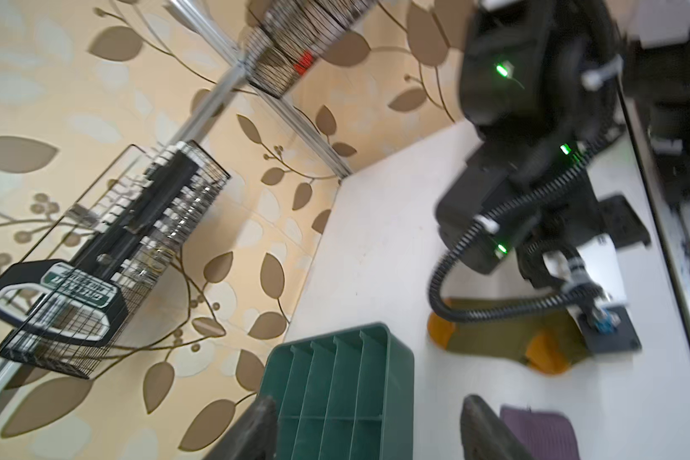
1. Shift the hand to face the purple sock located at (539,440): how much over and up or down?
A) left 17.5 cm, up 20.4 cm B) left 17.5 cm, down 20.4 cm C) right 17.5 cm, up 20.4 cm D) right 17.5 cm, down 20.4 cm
D
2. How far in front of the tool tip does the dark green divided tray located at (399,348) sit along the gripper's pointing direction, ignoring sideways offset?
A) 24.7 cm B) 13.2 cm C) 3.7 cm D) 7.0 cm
A
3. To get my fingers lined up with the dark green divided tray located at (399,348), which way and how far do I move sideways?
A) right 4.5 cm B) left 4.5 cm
A
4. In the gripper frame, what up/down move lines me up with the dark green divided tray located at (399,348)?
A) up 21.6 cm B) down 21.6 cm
B
